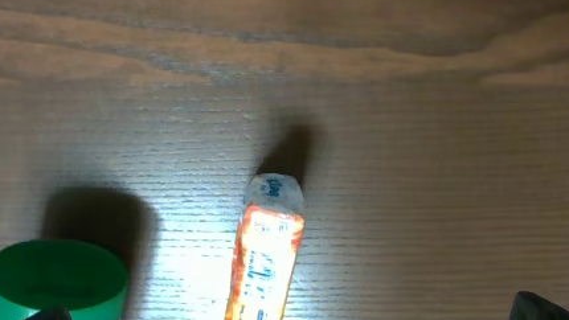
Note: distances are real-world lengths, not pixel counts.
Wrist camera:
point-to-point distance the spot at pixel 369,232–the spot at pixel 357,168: 4 cm.
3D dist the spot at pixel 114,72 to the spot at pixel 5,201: 10 cm.
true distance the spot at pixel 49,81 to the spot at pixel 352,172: 17 cm.
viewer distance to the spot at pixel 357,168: 23 cm.
